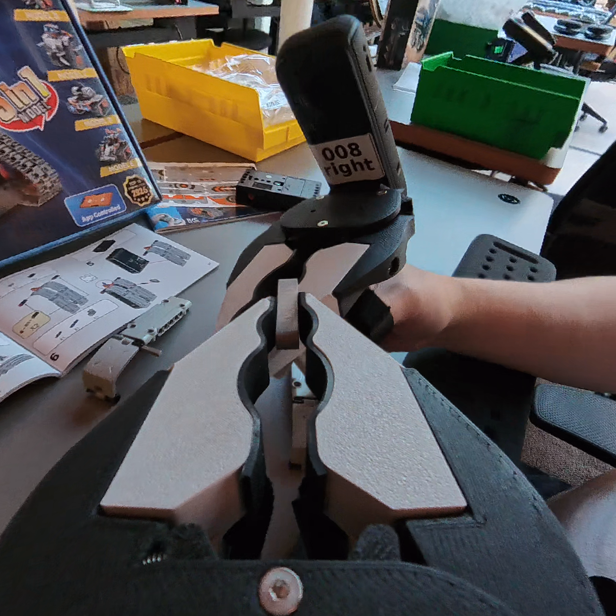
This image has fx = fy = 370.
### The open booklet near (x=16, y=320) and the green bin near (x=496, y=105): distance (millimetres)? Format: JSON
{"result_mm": 810}

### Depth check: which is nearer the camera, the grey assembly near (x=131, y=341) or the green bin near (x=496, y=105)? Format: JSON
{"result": "grey assembly"}

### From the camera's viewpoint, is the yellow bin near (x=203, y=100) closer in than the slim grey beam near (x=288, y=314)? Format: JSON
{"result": false}

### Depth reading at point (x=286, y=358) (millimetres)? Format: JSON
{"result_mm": 149}

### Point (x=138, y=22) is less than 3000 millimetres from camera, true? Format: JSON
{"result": true}

